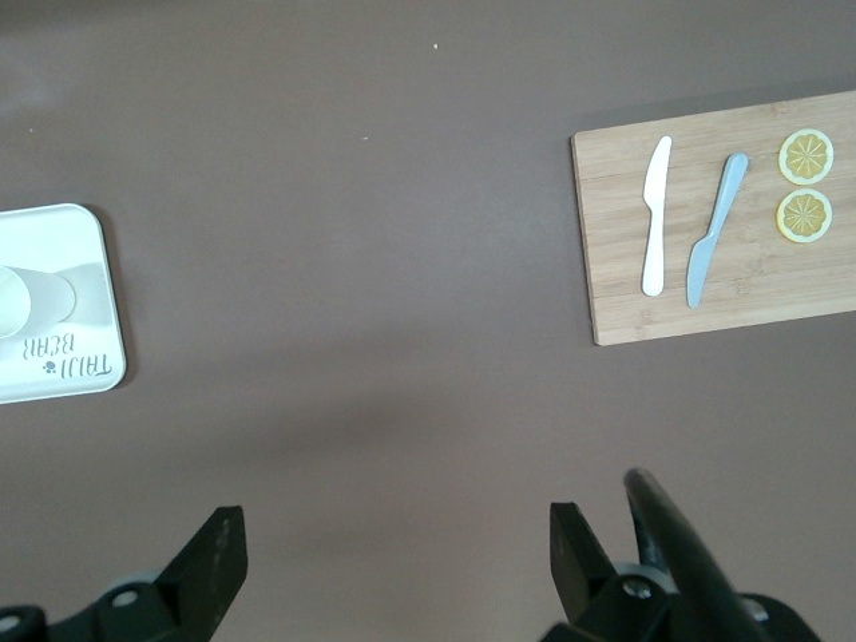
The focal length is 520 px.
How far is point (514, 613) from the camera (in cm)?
63.1
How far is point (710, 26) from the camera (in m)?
0.56
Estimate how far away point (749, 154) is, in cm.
55.8
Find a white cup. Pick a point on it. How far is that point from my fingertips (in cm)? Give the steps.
Where the fingertips would meet: pixel (397, 511), depth ≈ 16.4 cm
White cup: pixel (36, 300), depth ≈ 53.8 cm
Ahead = object depth − fingertip depth = 53.8 − 16.4 = 37.4 cm
Right of the fingertips ≈ -40.3 cm
Down from the fingertips ≈ -8.4 cm
Straight-line distance = √(ahead² + right² + down²) = √(37.4² + (-40.3)² + (-8.4)²) = 55.6 cm
